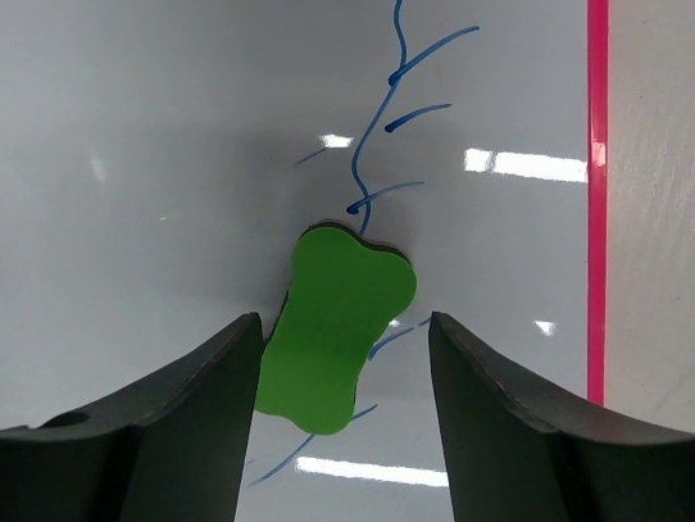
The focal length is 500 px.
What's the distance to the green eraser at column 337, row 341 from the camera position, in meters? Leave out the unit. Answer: 0.167
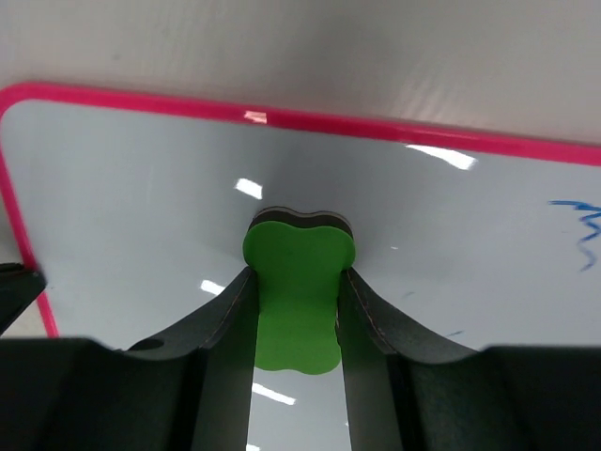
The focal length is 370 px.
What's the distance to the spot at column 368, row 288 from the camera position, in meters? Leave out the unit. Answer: 0.116
